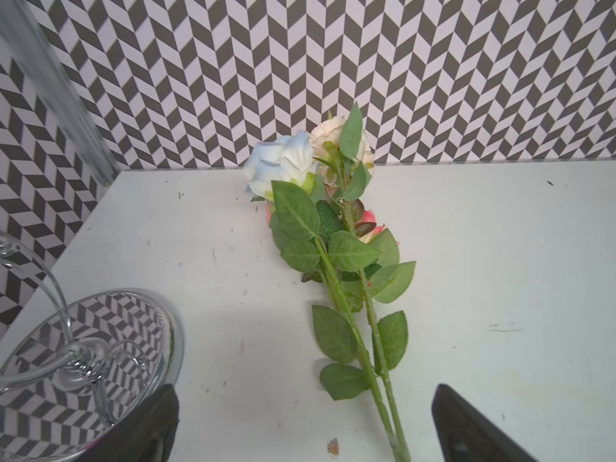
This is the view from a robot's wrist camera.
* **measured distance the green leaf @ (343, 379) to the low leaf @ (351, 255) (mm):** 100
* **the low leaf @ (351, 255) span across (mm):** 41
* **the green leaf @ (343, 379)_width (mm):** 33
